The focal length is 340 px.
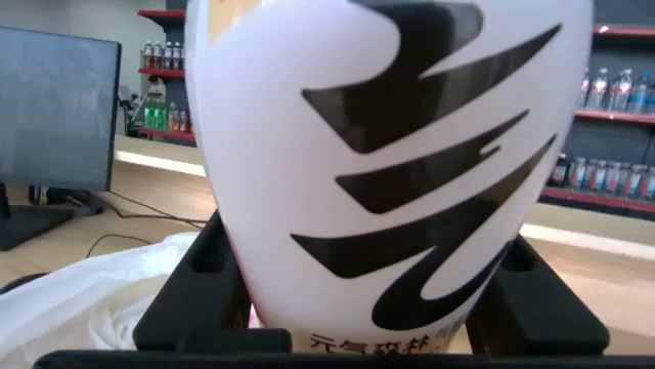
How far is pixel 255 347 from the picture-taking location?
0.061m

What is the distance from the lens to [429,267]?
0.062 m

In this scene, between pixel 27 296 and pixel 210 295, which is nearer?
pixel 210 295

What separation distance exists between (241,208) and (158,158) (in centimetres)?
61.4

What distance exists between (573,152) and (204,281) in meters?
2.296

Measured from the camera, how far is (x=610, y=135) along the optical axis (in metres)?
1.774

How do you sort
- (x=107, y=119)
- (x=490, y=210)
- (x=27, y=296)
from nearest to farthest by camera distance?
(x=490, y=210) < (x=27, y=296) < (x=107, y=119)

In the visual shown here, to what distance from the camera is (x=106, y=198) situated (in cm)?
79.0

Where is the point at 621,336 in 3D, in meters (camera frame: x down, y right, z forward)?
(0.215, 0.431, 0.482)

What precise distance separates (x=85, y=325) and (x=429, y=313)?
1.547 ft

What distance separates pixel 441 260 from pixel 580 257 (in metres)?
0.549

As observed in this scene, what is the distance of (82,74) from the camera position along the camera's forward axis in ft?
1.919

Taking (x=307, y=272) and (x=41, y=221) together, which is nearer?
(x=307, y=272)

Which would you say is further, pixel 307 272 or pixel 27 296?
pixel 27 296

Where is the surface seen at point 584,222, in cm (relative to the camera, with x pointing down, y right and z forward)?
(4.6, 34.1, 43.4)

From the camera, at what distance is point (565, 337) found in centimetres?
6.3

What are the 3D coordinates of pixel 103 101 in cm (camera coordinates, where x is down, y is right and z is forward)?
(-15.1, -39.0, 58.9)

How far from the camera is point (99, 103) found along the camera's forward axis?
0.589 meters

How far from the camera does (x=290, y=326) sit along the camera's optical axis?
0.252 ft

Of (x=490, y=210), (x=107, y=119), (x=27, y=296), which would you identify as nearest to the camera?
(x=490, y=210)

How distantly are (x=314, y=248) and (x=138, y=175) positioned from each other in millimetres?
795

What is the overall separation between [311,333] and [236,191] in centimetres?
3.8

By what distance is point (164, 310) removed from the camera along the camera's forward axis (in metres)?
0.070
